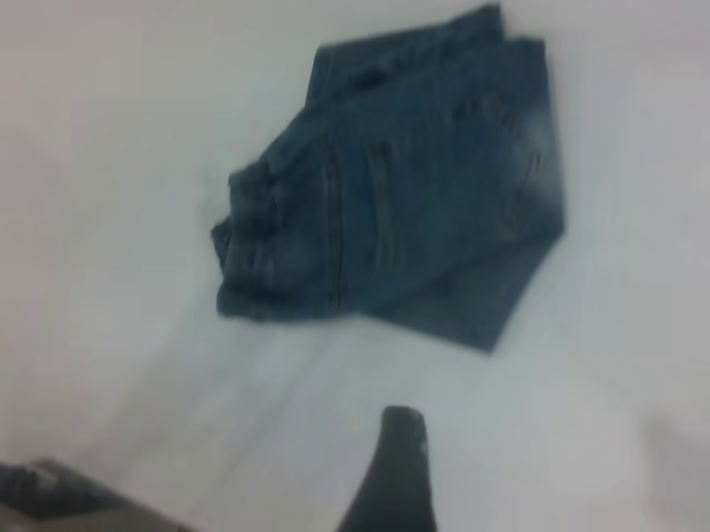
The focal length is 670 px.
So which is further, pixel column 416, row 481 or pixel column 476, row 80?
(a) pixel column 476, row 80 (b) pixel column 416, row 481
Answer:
a
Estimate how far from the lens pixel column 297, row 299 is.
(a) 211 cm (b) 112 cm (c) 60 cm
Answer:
c
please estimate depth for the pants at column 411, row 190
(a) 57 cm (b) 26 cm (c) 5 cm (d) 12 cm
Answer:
a
